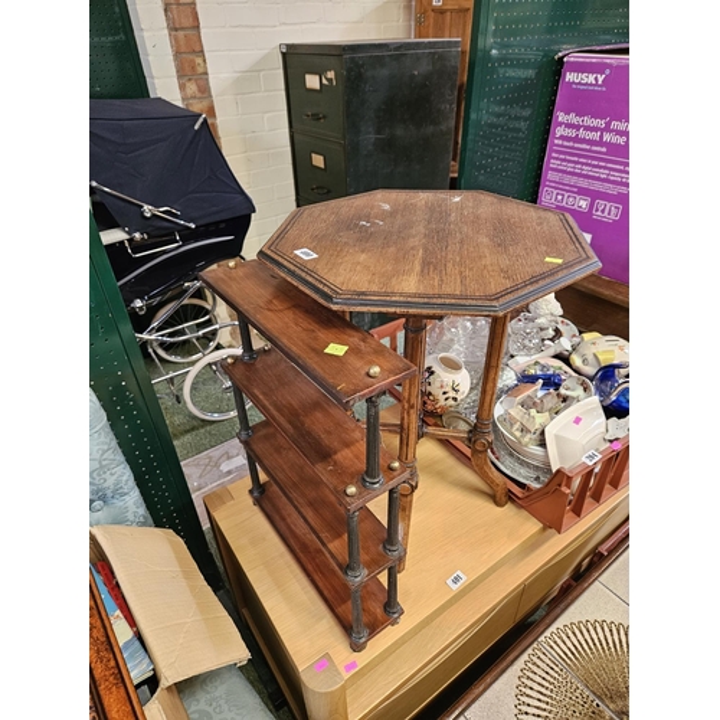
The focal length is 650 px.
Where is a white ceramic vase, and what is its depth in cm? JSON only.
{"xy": [444, 383], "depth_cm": 160.9}
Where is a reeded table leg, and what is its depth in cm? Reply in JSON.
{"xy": [409, 424], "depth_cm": 123.5}
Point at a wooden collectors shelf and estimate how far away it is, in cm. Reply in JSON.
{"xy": [320, 442], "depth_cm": 113.8}
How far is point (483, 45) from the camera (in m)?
1.94
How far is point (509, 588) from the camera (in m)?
1.45
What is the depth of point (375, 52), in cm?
212.5
